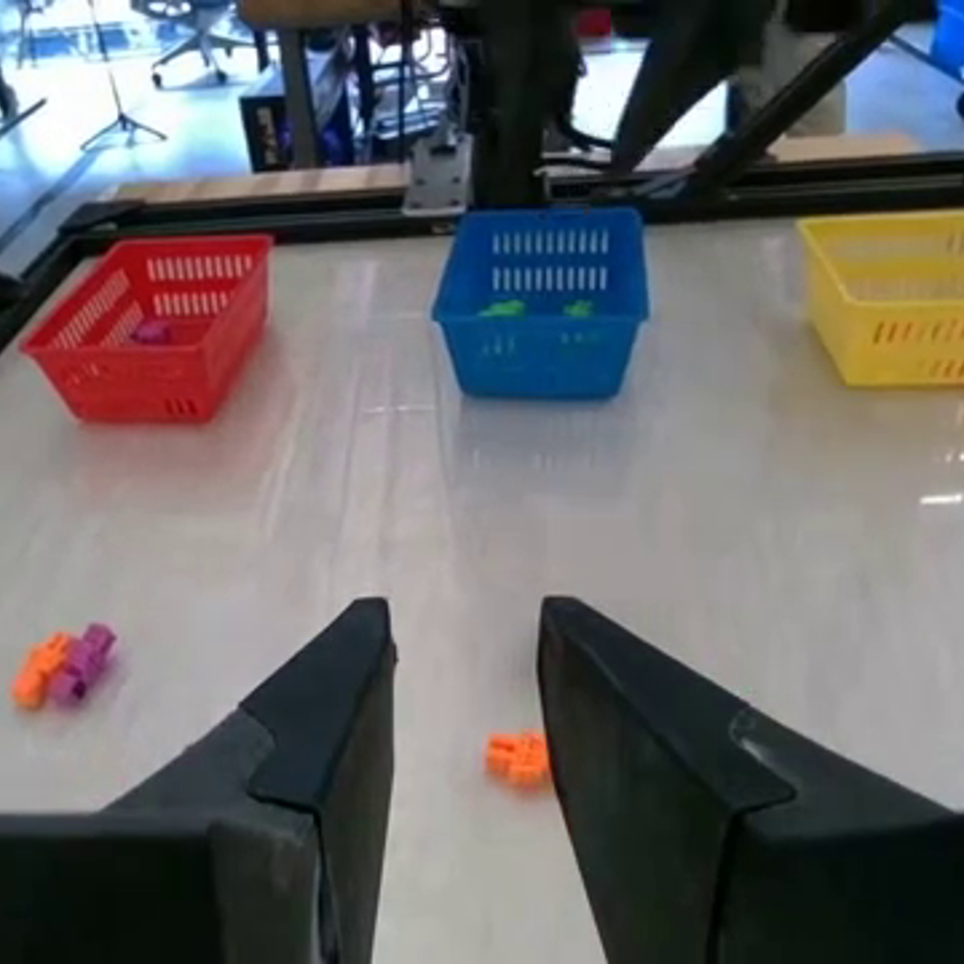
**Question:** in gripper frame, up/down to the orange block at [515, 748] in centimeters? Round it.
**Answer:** Moving 14cm down aligns it.

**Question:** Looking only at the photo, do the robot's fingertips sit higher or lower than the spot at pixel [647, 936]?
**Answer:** In the photo, the robot's fingertips appear higher than the spot at pixel [647, 936].

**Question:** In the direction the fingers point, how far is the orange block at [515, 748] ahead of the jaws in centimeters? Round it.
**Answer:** Still 17cm.

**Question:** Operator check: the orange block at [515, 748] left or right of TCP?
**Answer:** Right for the orange block at [515, 748].

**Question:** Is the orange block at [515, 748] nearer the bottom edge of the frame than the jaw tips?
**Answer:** Yes.

